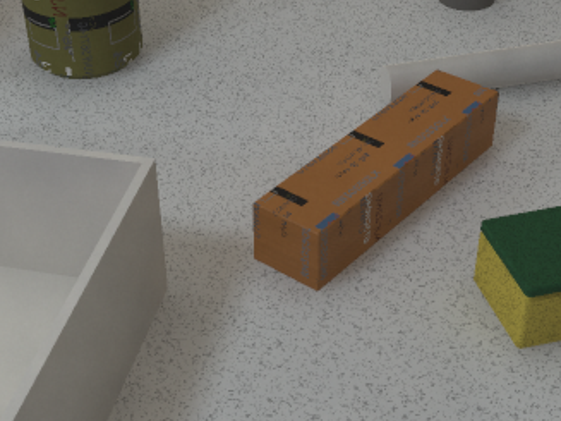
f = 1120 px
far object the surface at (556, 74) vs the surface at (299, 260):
The surface at (556, 74).
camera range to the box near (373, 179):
60.7 centimetres.
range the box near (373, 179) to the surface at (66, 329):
21.7 centimetres.
